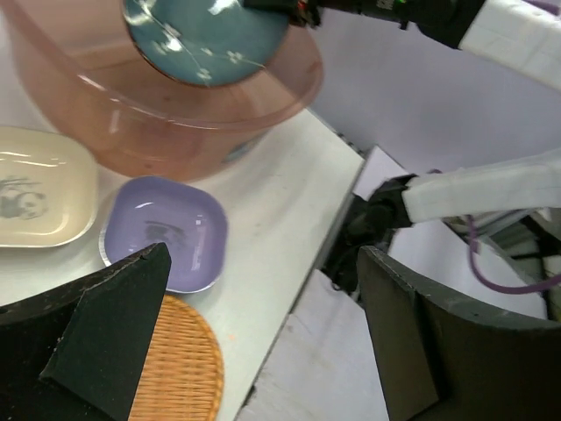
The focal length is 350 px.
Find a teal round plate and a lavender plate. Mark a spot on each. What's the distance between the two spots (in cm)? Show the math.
Teal round plate: at (207, 43), depth: about 43.2 cm
Lavender plate: at (156, 210), depth: about 45.0 cm
Offset across the image: about 22.2 cm
Depth offset = 45.0 - 43.2 = 1.8 cm
Total distance = sqrt(offset across the image^2 + depth offset^2) = sqrt(22.2^2 + 1.8^2) = 22.3 cm
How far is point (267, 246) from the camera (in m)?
0.520
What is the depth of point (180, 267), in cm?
43.2
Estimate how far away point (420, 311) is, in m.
0.084
